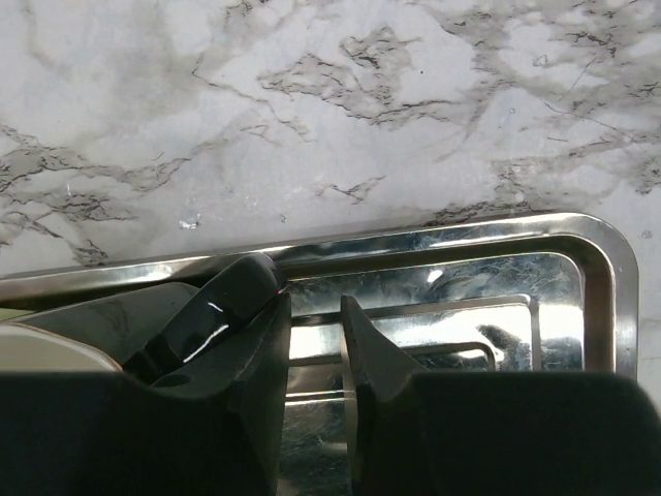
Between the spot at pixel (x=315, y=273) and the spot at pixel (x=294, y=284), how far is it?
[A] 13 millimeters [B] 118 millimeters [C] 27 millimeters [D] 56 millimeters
A
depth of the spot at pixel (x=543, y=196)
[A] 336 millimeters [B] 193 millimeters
B
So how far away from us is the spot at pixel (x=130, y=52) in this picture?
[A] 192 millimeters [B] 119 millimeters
A
